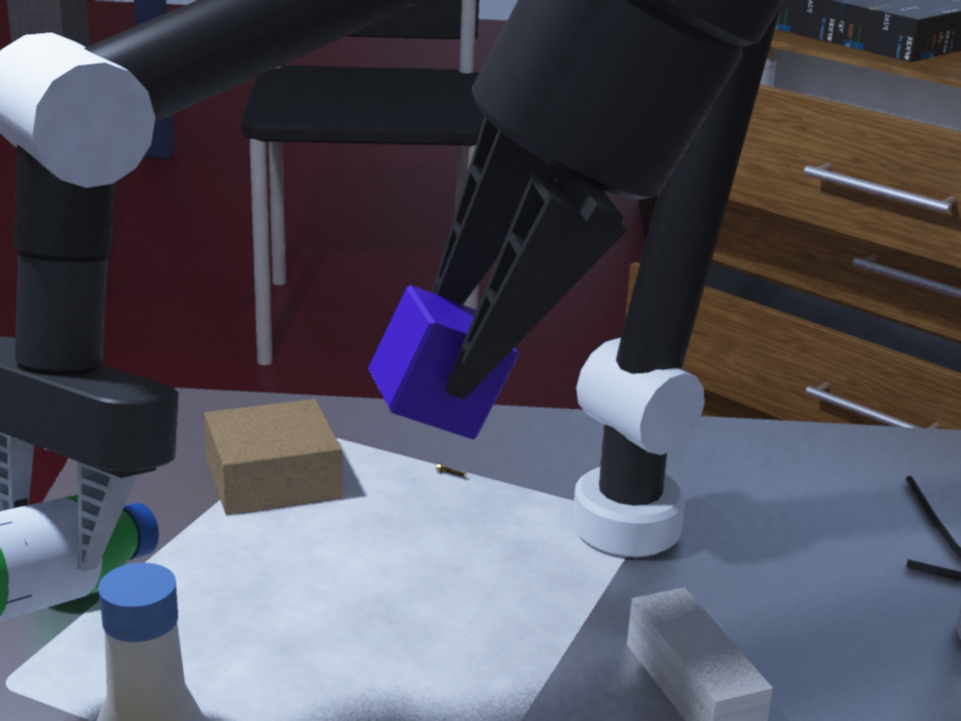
depth of the cube located at [430, 363] (inches)	17.5
the box located at [273, 456] distance from the bottle located at [54, 553] (inches)	12.6
the surface at [114, 554] to the surface at [663, 196] dist (inches)	16.7
